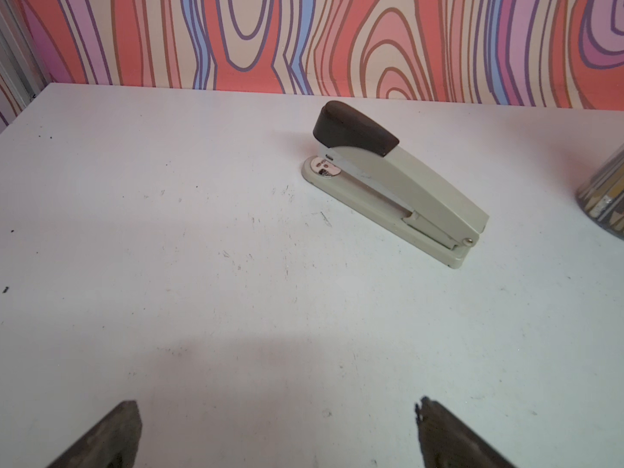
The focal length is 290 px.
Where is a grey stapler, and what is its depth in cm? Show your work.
Pixel: (362, 169)
Endpoints: (313, 134), (479, 236)
Apparent span = √((479 − 313)² + (236 − 134)²) = 195 px
Real span ≈ 13.8 cm
Depth = focal length × real span ÷ apparent span = 290 × 13.8 ÷ 195 = 20.5 cm
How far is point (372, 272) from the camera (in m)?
0.21
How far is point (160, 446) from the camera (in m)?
0.14
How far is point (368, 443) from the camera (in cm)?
14.3
